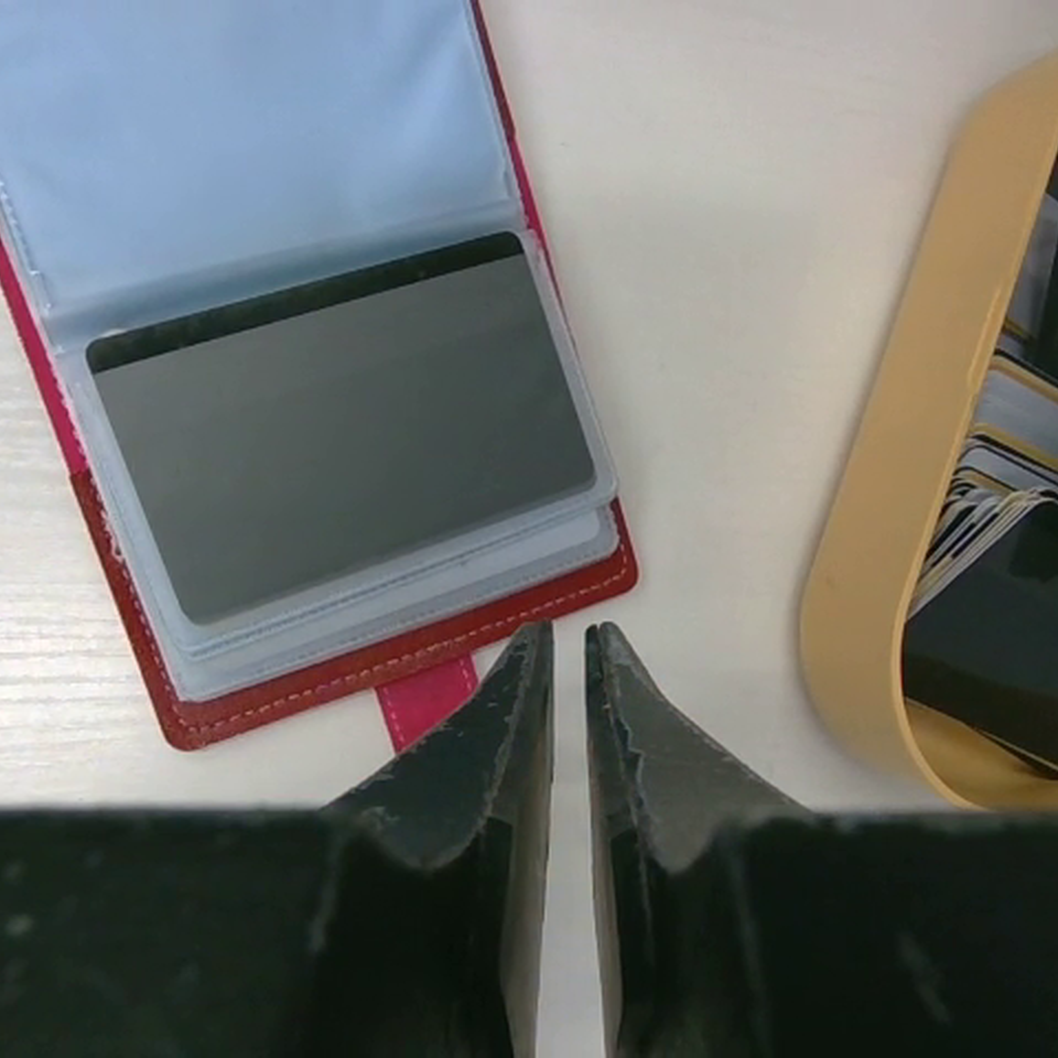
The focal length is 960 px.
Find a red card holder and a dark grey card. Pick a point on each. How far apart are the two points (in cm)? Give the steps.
Red card holder: pixel (195, 721), depth ≈ 18.3 cm
Dark grey card: pixel (344, 419), depth ≈ 18.4 cm
Offset across the image ≈ 6.5 cm
Depth offset = 18.4 − 18.3 = 0.1 cm
Total distance = √(offset across the image² + depth offset²) = √(6.5² + 0.1²) = 6.5 cm
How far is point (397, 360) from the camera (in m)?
0.187
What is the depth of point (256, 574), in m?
0.179
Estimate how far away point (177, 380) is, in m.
0.174
